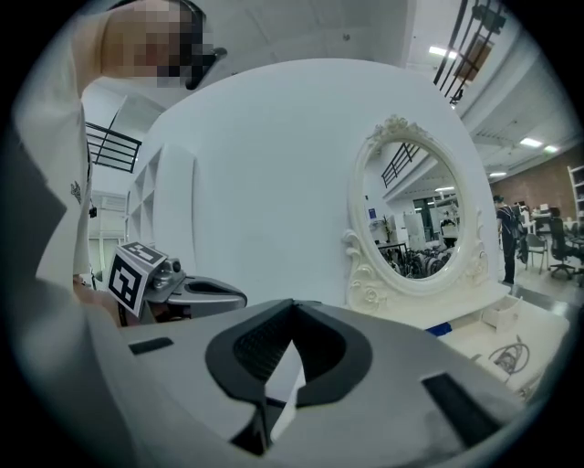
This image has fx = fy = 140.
Calculate the distance from the spot at x=218, y=116 to the spot at x=348, y=108. Measure in cm. Digits only.

94.1

How far does the camera sit from the spot at x=348, y=108? Measure in cm. Digits only.

51.9

Give the depth of the spot at x=218, y=116 relative to the camera. Measure in cm. Digits only.

81.1

Please determine how far apart the spot at x=309, y=235 and the spot at x=262, y=204 are. Measure in cm. Digits only.

27.0

From the camera, how far is the spot at x=335, y=140? Measure in cm. Digits only.

53.9

The spot at x=356, y=154 from the spot at x=335, y=140, distance? Measure in cm. Digits only.

12.0

Could you estimate how far the spot at x=298, y=152 is from the camera? Measure in cm. Digits only.

59.1

